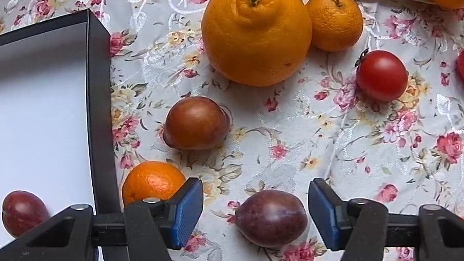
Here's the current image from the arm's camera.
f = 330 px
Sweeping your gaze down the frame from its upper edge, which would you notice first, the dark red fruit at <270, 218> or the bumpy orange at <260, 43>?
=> The bumpy orange.
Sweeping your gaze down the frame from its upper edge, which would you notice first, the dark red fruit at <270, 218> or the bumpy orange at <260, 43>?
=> The bumpy orange.
